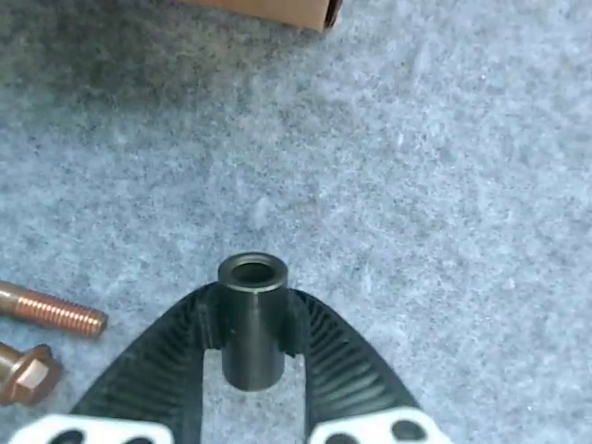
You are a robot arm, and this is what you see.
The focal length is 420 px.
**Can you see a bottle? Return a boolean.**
false

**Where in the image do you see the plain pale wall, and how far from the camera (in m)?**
I don't see the plain pale wall anywhere in the frame.

